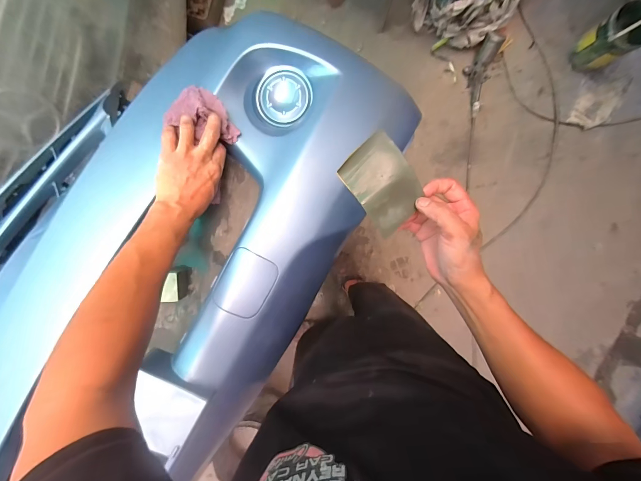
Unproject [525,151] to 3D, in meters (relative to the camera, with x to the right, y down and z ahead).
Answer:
(0.888, -0.386, 1.240)

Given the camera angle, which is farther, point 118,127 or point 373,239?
point 373,239

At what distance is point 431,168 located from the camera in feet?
4.097

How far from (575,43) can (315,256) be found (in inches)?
57.11

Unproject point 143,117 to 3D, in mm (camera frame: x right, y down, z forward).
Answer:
(-313, -217, 505)

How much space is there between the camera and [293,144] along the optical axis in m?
0.451

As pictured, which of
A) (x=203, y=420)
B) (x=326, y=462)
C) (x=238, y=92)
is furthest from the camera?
(x=238, y=92)

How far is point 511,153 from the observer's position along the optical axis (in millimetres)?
1245

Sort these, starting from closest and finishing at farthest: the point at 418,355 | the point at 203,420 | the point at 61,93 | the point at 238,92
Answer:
the point at 418,355, the point at 203,420, the point at 238,92, the point at 61,93

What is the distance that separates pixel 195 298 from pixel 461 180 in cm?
120.3

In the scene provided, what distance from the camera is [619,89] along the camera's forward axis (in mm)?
1166

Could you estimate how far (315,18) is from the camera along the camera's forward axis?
3.981ft

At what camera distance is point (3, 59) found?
69.7cm

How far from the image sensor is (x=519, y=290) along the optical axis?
4.608ft

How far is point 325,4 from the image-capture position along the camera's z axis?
1.177 meters

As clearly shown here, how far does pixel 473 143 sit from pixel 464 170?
120 mm

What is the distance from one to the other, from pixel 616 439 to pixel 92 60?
4.333 feet

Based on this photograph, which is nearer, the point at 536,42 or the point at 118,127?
the point at 118,127

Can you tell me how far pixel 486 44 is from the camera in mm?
1098

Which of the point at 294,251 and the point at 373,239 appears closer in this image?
the point at 294,251

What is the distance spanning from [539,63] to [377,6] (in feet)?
2.276

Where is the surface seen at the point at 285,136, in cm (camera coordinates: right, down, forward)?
(-5.7, -16.6, 45.6)

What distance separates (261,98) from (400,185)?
0.336 m
